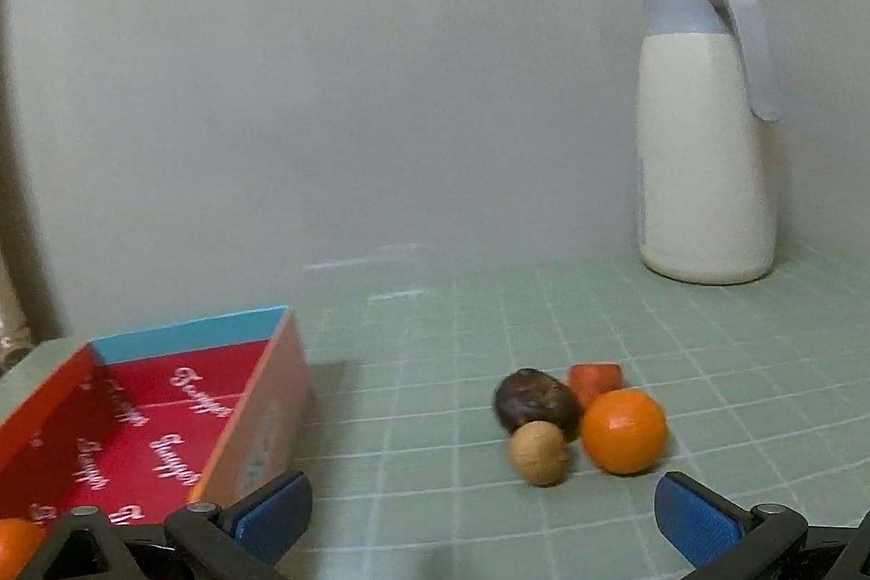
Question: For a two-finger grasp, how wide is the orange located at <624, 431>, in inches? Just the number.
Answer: 1.5

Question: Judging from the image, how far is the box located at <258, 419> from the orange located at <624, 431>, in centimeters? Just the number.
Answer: 16.2

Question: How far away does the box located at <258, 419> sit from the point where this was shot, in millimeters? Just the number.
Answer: 225

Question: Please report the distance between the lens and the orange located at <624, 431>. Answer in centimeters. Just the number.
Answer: 21.8

